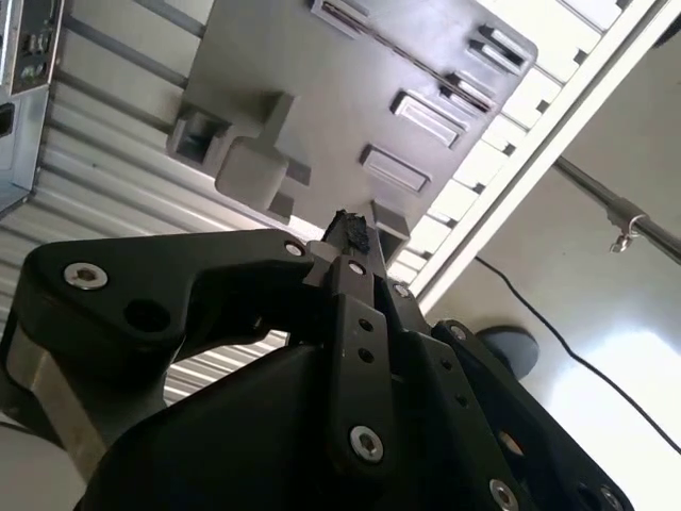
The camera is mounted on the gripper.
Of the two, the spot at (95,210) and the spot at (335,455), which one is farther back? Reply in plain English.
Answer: The spot at (95,210) is farther.
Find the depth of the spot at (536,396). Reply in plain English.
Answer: 67.4 inches from the camera.
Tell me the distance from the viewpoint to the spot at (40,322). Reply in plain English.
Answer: Roughly 2.6 inches.
